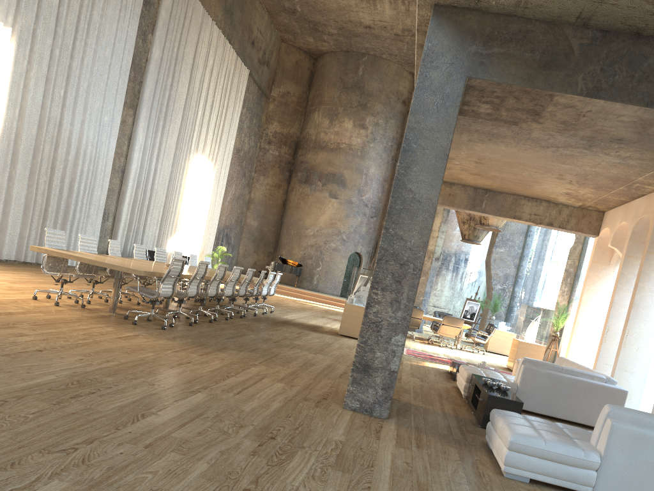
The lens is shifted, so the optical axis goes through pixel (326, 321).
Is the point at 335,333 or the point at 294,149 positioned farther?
the point at 294,149

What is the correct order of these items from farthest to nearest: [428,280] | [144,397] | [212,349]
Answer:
[428,280], [212,349], [144,397]

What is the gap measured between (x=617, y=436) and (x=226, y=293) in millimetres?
7687

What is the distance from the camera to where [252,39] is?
2300 cm

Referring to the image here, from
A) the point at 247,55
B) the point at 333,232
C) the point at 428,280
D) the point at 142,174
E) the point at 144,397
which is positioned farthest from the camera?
the point at 333,232

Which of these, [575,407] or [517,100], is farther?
[575,407]

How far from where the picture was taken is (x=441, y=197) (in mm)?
12691

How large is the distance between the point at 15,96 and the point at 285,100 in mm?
17819

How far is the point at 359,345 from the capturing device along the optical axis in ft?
17.7

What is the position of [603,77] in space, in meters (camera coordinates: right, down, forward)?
(2.44, -2.15, 4.96)

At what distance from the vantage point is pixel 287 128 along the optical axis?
27583mm

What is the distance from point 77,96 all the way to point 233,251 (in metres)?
14.0

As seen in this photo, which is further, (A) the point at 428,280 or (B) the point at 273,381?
(A) the point at 428,280

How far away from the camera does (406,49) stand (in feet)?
80.5

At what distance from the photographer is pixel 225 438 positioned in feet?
12.5

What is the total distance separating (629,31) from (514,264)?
14330 mm

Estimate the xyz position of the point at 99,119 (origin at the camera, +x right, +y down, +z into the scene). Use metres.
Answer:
(-5.64, -4.99, 13.90)

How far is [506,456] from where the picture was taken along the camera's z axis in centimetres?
430

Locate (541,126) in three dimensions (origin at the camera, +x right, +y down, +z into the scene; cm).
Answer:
(229, -208, 599)

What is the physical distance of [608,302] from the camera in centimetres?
2407

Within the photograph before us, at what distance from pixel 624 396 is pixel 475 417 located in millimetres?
2321

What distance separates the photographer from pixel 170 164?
1808 cm

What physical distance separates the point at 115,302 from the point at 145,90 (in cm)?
982
